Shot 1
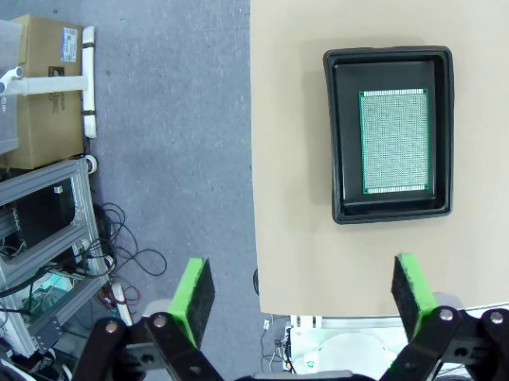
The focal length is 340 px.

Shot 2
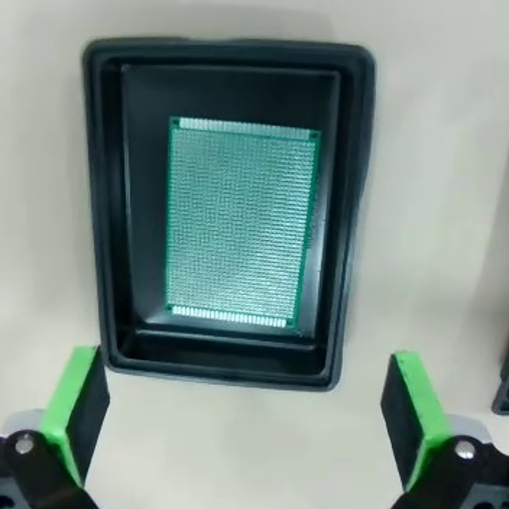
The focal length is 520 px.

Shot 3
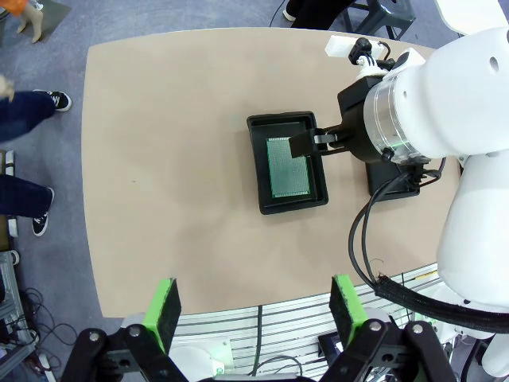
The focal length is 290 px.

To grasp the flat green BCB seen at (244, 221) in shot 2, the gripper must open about 80 millimetres.
